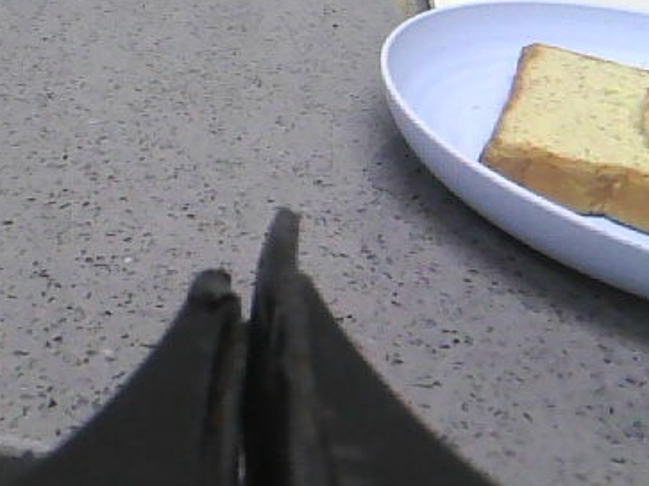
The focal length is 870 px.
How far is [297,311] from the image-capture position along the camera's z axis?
105mm

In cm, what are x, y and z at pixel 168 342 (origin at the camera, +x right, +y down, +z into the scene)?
(-1.7, 1.1, 9.8)

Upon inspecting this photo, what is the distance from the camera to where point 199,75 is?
36.1 centimetres

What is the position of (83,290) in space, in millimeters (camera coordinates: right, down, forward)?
(-64, 13, 234)

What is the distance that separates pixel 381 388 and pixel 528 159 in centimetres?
21.3

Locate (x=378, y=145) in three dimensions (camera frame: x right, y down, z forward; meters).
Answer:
(0.020, -0.037, 0.332)

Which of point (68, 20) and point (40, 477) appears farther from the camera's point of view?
point (68, 20)

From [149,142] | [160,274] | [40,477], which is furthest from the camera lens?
[149,142]

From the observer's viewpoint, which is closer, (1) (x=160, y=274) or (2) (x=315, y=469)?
(2) (x=315, y=469)

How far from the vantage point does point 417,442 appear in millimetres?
81

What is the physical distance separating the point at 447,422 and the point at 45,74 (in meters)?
0.218

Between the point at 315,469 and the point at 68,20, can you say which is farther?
the point at 68,20

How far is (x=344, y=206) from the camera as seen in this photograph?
0.290 meters

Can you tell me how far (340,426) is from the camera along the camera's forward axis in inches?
3.19

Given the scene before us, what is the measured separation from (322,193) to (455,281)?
0.056m

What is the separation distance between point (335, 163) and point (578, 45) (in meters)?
0.165

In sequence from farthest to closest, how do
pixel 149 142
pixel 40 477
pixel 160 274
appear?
1. pixel 149 142
2. pixel 160 274
3. pixel 40 477

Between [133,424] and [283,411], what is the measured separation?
17 mm

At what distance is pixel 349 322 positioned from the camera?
9.47 inches

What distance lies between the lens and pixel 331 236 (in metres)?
0.274

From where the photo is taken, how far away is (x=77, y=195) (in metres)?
0.271

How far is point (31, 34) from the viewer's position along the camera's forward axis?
0.372 metres

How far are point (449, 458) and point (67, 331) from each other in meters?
0.160
